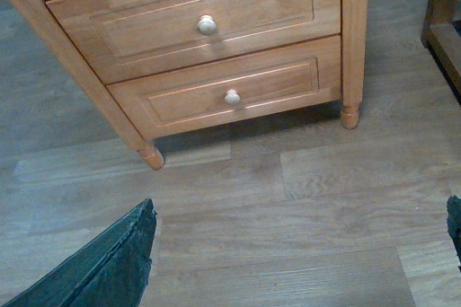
Input: What's the approach distance from the fingertips to the round pale knob at (x=207, y=26)?
Options: 82.9 centimetres | 173.0 centimetres | 39.7 centimetres
Output: 39.7 centimetres
Input: Is the round pale knob at (x=207, y=26) leftwards compared to the claw?
Options: No | Yes
Output: Yes
